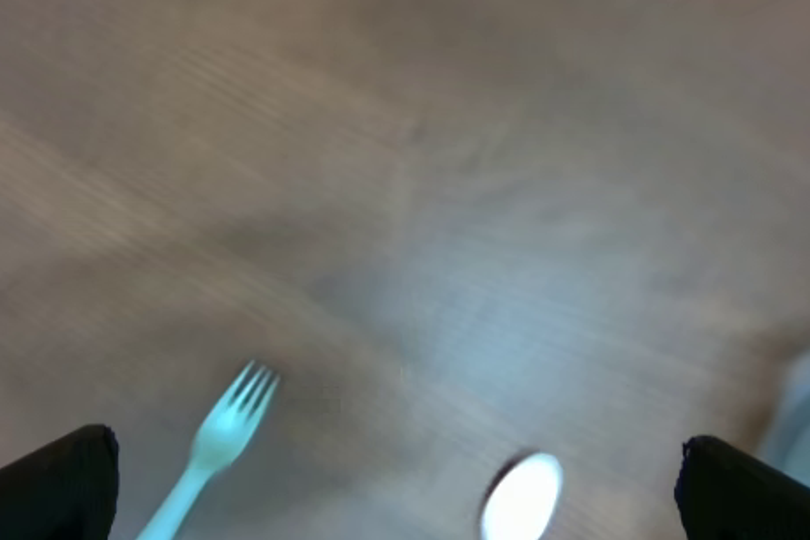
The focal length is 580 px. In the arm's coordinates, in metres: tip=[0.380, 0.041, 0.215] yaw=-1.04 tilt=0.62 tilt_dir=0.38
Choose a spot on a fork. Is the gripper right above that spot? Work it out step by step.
Fork: pixel (233, 419)
Where the gripper would land: (355, 376)
Offset right in the image ~ -0.062 m
Offset up in the image ~ -0.021 m
Image right, in the arm's axes = (cos(yaw), sin(yaw)) = (cos(-1.04), sin(-1.04)) = (0.506, -0.862)
Image up, in the arm's axes = (-sin(yaw), cos(yaw)) = (0.862, 0.506)
Move = offset right * image right + offset up * image up = -0.062 * (0.506, -0.862) + (-0.021) * (0.862, 0.506) = (-0.049, 0.043) m
Target = tip + move = (0.380, 0.041) + (-0.049, 0.043) = (0.331, 0.084) m
Length of the move = sqrt((-0.049)**2 + 0.043**2) = 0.065 m
Lined up (within 0.02 m)? 0.065 >= 0.02, so no
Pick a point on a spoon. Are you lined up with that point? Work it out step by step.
Spoon: pixel (519, 505)
Where the gripper would land: (355, 376)
Offset right in the image ~ 0.090 m
Offset up in the image ~ -0.067 m
Image right, in the arm's axes = (cos(yaw), sin(yaw)) = (cos(-1.04), sin(-1.04)) = (0.506, -0.862)
Image up, in the arm's axes = (-sin(yaw), cos(yaw)) = (0.862, 0.506)
Move = offset right * image right + offset up * image up = 0.090 * (0.506, -0.862) + (-0.067) * (0.862, 0.506) = (-0.012, -0.111) m
Target = tip + move = (0.380, 0.041) + (-0.012, -0.111) = (0.368, -0.070) m
Length of the move = sqrt((-0.012)**2 + (-0.111)**2) = 0.112 m
Lined up (within 0.02 m)? 0.112 >= 0.02, so no
